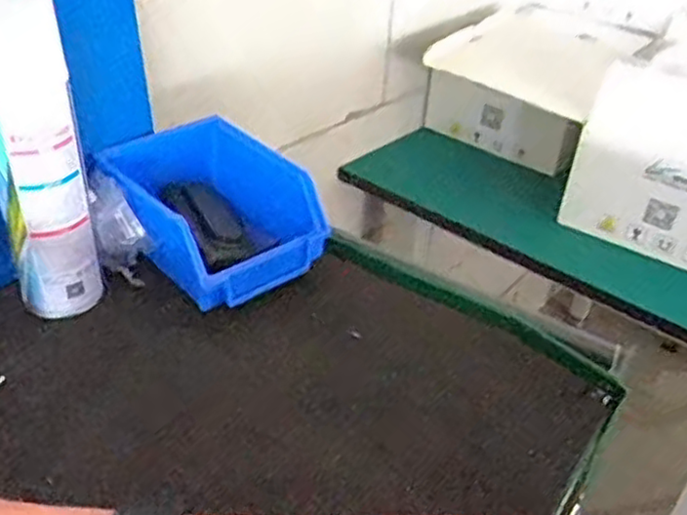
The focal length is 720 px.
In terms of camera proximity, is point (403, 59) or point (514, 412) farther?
point (403, 59)

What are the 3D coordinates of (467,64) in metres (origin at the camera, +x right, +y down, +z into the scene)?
(0.192, -0.297, 1.113)

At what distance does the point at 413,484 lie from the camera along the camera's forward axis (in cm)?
55.3

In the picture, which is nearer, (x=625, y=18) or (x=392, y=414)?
(x=392, y=414)

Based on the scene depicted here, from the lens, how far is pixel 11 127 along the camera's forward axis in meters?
0.39

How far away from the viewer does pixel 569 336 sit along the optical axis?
523 mm

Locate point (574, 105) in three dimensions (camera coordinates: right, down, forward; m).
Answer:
(0.298, -0.196, 0.931)

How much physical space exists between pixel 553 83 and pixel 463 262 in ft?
0.85

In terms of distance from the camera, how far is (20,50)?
38.6cm

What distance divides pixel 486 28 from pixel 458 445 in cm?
69.9

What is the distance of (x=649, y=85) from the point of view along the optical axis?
2.403 ft

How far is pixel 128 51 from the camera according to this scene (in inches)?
20.13

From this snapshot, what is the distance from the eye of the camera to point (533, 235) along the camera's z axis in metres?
0.80

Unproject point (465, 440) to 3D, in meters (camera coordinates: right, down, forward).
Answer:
(0.088, 0.132, 0.520)

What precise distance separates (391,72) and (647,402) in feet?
2.90

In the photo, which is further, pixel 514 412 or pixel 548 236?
pixel 548 236

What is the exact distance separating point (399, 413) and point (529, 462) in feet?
0.33

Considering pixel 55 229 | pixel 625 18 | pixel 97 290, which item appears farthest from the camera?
pixel 625 18

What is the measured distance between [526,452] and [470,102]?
0.58 m

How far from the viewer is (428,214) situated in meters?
0.85

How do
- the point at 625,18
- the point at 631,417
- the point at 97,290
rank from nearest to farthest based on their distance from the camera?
the point at 97,290 < the point at 625,18 < the point at 631,417

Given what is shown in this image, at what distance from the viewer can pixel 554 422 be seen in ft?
1.54

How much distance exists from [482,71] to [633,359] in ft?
1.94
